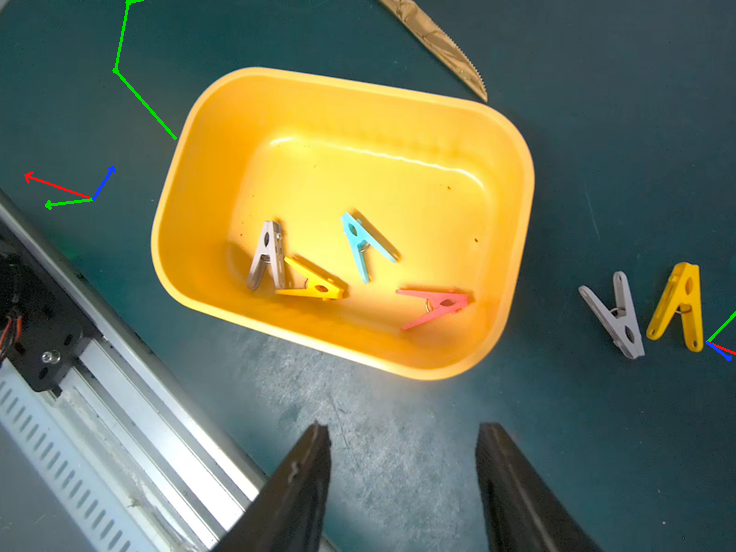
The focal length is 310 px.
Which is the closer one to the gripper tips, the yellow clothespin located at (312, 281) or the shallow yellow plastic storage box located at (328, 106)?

the yellow clothespin

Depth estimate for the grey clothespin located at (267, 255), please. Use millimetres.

265 millimeters

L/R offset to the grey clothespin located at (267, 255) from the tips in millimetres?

112 millimeters to the left

